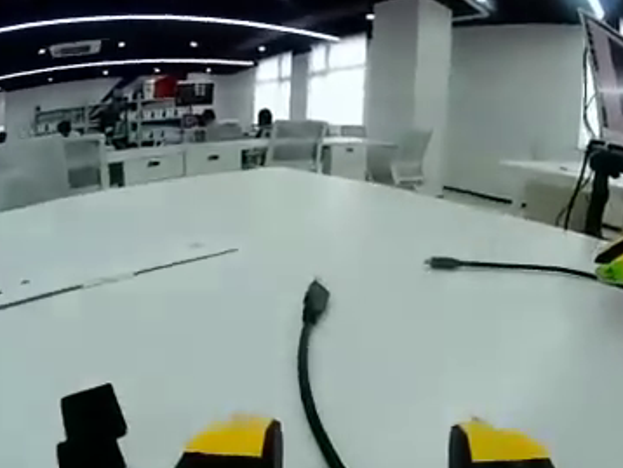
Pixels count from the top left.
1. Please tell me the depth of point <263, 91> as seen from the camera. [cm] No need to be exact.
~623 cm.
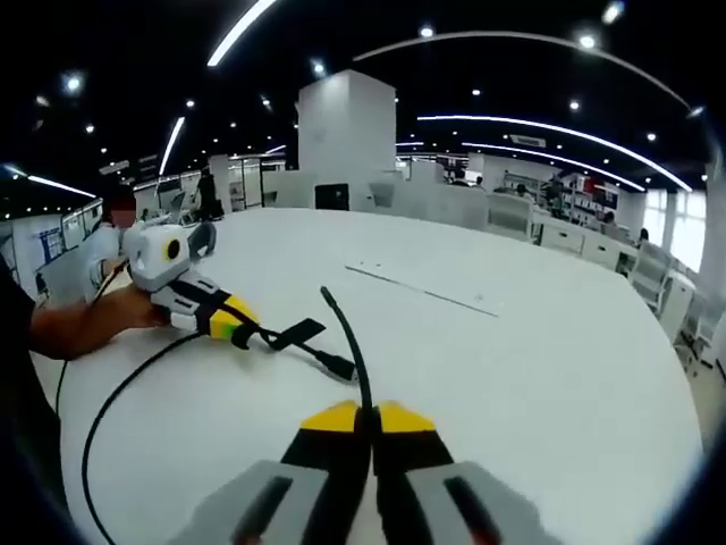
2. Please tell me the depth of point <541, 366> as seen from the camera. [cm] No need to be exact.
~20 cm.
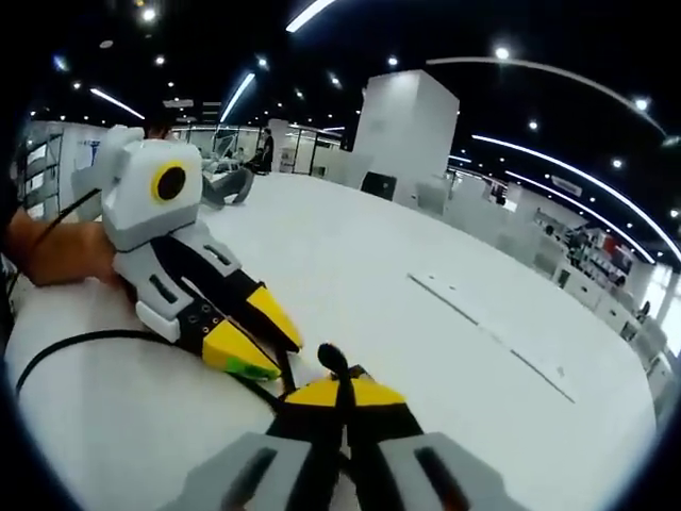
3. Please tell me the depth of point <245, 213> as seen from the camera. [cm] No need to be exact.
~44 cm.
